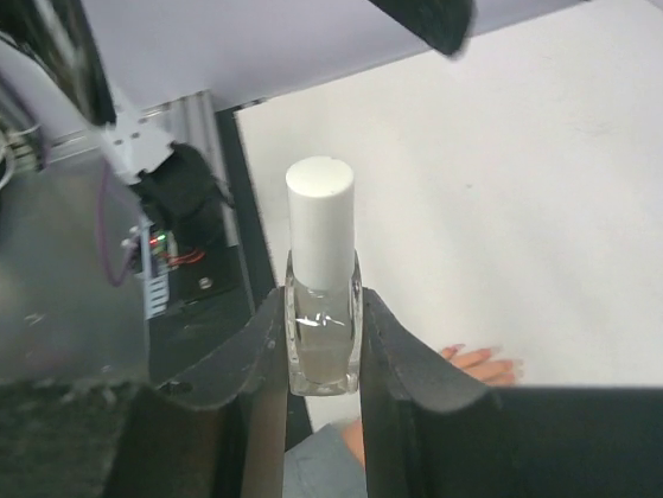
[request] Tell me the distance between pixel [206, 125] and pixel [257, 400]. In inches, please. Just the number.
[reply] 29.2
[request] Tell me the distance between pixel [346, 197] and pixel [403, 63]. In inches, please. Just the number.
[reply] 28.9
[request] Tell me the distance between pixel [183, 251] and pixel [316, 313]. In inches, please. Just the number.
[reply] 20.2
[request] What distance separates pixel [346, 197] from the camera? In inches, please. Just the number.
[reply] 4.1
